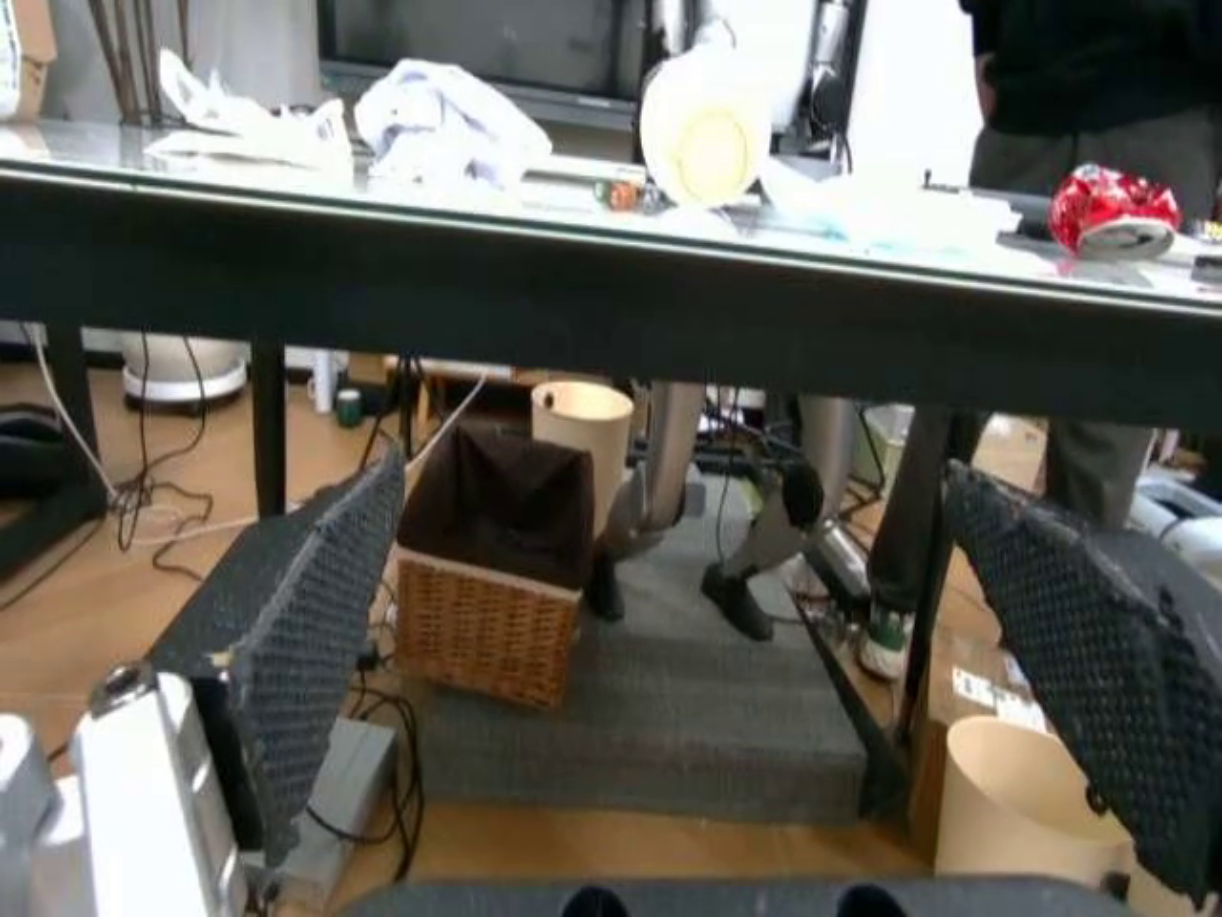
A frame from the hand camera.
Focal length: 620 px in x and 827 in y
Prompt: Can u tell how long the wicker basket is
Report lengths in centimetres.
Response: 28 centimetres

Prompt: Need depth of the cardboard at (965,667) from the camera. Report lengths in centimetres.
Response: 112 centimetres

Prompt: depth from camera for the wicker basket
Report lengths in centimetres.
Response: 102 centimetres

